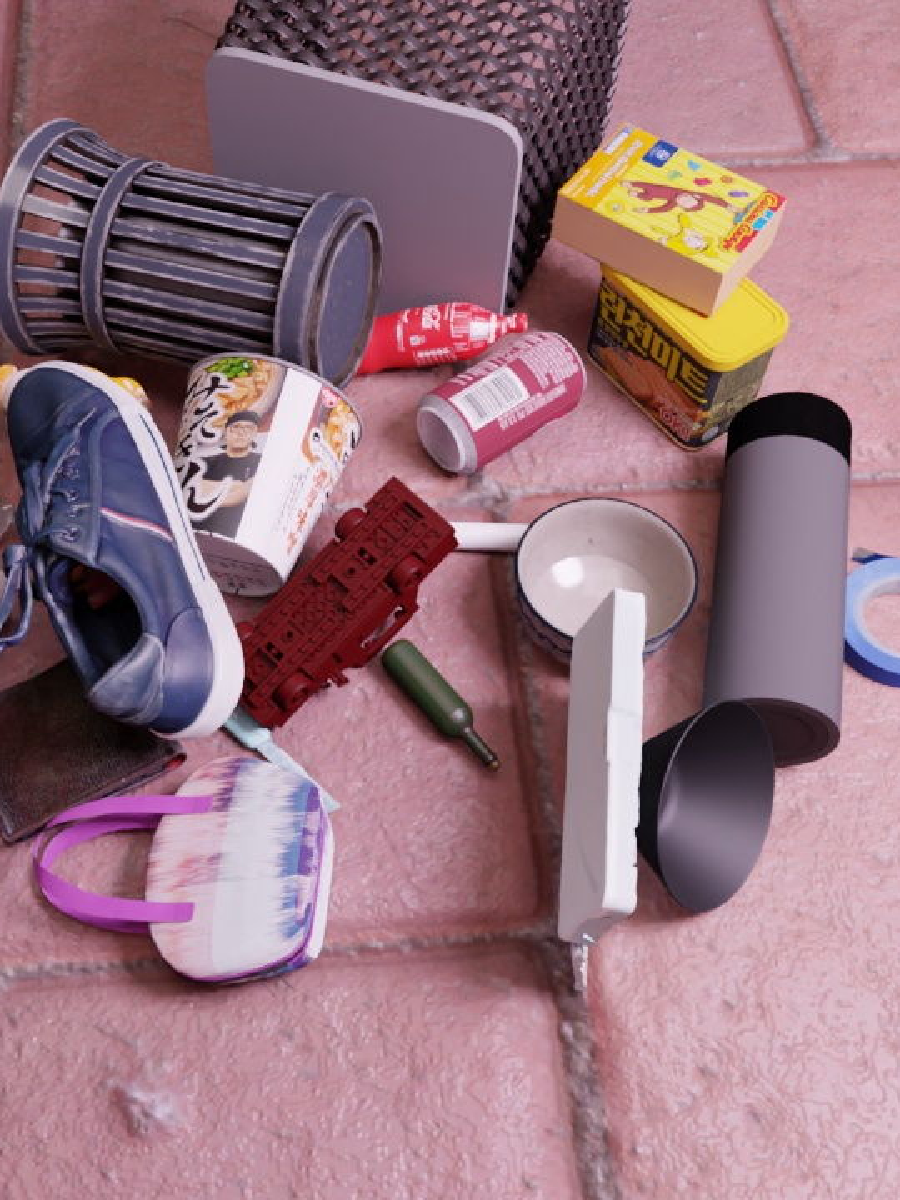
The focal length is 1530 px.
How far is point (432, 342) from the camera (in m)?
1.07
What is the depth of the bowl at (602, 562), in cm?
98.5
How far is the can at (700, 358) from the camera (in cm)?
107.9
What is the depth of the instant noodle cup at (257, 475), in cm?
100.3
